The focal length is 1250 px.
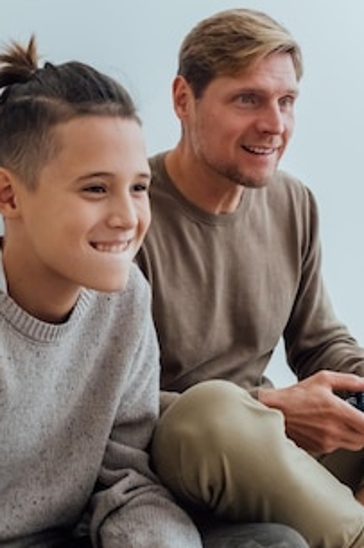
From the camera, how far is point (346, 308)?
214 cm

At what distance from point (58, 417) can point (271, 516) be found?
0.79 feet

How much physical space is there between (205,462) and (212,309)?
352mm

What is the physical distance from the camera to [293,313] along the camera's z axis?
5.54 feet

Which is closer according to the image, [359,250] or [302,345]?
[302,345]

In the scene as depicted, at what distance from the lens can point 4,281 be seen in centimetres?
119

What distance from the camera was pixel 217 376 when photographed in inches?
62.2

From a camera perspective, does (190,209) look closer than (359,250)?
Yes

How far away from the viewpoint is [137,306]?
4.26 ft

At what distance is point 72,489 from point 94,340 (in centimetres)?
15

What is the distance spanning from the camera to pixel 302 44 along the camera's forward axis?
201 centimetres

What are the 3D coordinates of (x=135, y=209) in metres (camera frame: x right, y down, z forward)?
(-0.04, -0.06, 1.16)

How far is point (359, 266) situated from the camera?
214cm

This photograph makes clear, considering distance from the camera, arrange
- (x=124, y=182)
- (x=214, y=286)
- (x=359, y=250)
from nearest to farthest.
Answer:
1. (x=124, y=182)
2. (x=214, y=286)
3. (x=359, y=250)

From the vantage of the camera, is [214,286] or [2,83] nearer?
[2,83]

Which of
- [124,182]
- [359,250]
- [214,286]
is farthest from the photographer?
[359,250]

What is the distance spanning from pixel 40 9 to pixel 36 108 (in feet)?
1.65

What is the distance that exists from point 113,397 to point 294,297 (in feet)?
1.54

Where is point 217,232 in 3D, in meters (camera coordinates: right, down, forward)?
(0.04, -0.05, 1.58)

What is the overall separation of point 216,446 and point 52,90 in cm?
38

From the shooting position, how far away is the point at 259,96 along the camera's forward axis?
1.54 meters

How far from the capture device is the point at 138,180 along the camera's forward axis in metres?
1.17

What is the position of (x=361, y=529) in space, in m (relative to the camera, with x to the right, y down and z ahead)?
(0.19, 0.27, 1.32)
